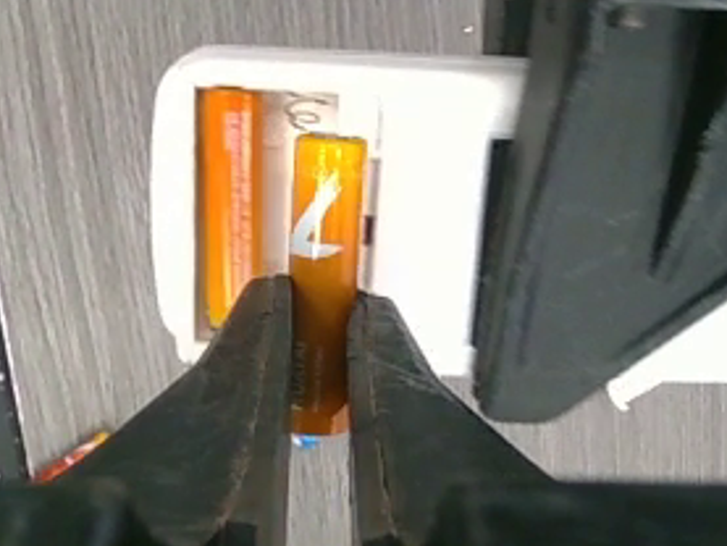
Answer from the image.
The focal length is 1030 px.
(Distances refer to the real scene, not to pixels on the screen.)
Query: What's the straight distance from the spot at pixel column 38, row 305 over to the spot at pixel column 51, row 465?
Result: My estimate is 2.2 inches.
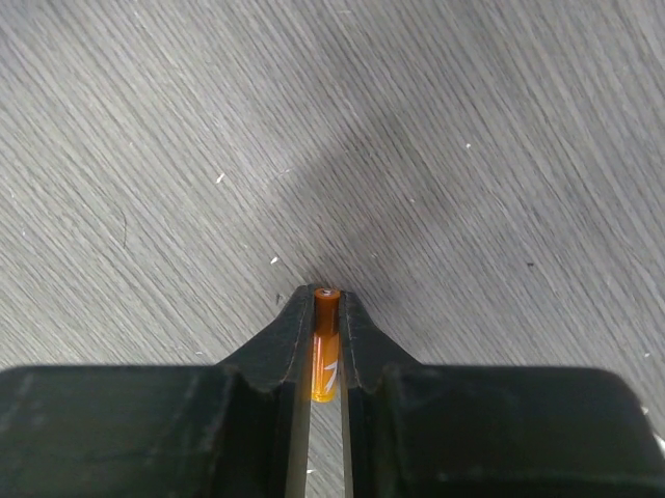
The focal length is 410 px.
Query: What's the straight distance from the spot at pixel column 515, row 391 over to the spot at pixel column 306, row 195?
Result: My estimate is 4.5 inches.
